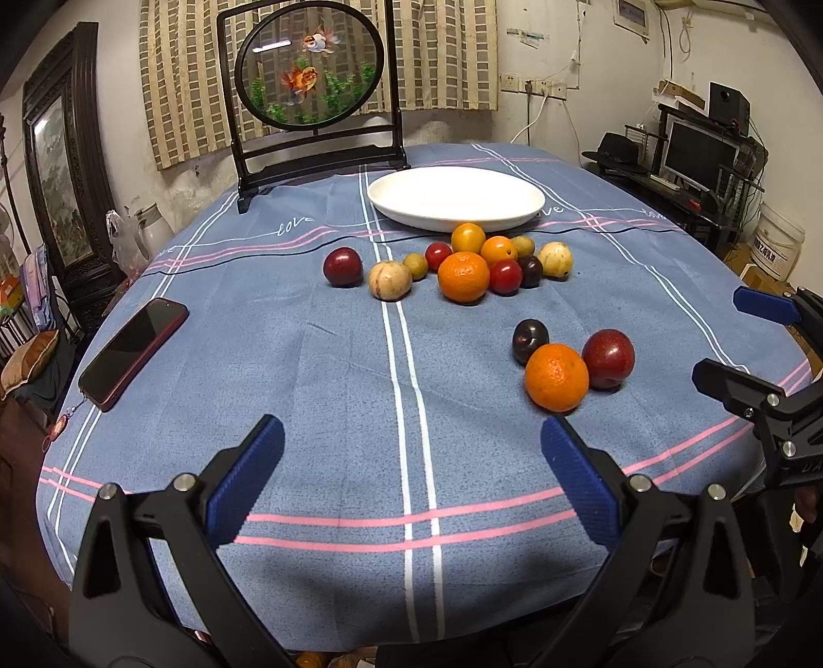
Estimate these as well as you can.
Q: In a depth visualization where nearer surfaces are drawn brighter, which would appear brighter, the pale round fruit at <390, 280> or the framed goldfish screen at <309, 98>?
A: the pale round fruit
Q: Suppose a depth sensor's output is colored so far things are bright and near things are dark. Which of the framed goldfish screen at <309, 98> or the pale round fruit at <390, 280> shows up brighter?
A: the framed goldfish screen
